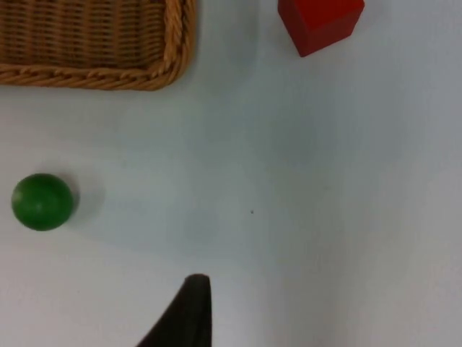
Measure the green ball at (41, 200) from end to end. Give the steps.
Actual span ≈ 4.3 cm
Edges: (24, 178), (60, 225)
Apparent span = sqrt((60 - 24)^2 + (225 - 178)^2) = 59 px
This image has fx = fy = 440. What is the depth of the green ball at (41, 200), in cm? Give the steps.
Depth = focal length * actual span / apparent span = 440 * 4.3 / 59 = 32.1 cm
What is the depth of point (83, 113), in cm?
37.0
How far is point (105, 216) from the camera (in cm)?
35.5
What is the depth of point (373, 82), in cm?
36.9
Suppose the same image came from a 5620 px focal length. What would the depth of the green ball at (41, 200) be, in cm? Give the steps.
Depth = focal length * actual span / apparent span = 5620 * 4.3 / 59 = 409.6 cm
